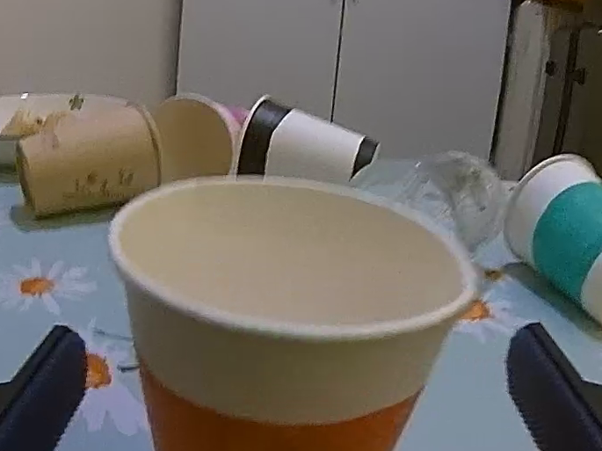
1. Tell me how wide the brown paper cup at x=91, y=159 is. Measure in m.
0.061 m or so.
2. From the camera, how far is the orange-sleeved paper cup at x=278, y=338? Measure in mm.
The orange-sleeved paper cup at x=278, y=338 sits about 79 mm away.
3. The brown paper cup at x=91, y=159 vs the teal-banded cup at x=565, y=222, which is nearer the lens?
Closer: the teal-banded cup
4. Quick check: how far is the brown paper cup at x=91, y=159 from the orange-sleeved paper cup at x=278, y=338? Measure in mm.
It's about 276 mm.
